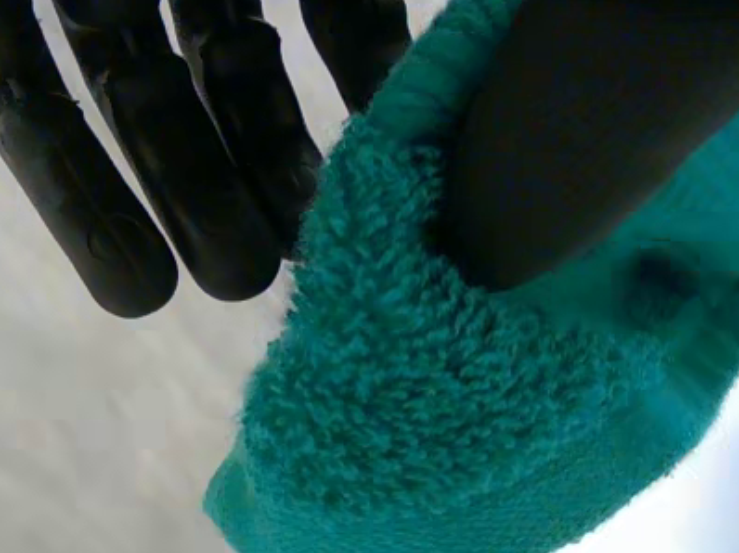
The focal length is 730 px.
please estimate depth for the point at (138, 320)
60.9 cm
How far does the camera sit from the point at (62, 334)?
58.0 cm
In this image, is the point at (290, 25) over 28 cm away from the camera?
yes
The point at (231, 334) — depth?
64.7 cm
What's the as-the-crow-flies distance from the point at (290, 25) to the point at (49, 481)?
46.4 cm
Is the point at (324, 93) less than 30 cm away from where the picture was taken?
no
